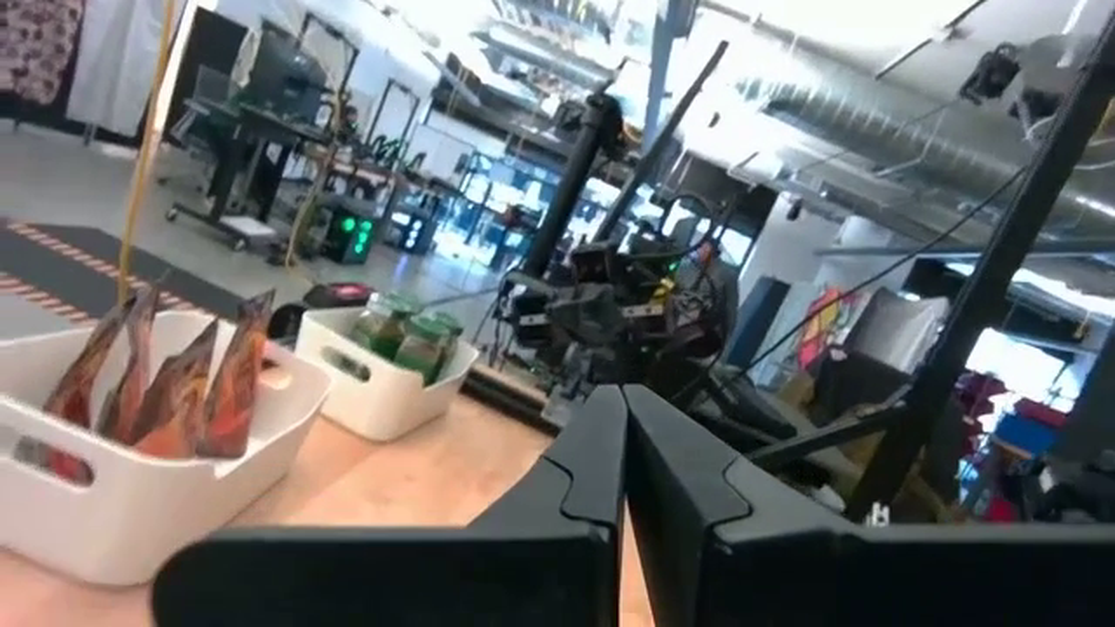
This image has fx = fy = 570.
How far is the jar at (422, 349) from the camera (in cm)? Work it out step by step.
Real size ≈ 4.4 cm
Opposite edges: (402, 342), (441, 356)
Size in pixels = √((441 − 402)² + (356 − 342)²) = 41 px
Distance from the camera = focal length × real size / size in pixels = 570 × 4.4 / 41 = 61.2 cm
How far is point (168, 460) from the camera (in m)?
0.273
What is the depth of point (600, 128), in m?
1.226
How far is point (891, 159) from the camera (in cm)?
398.9
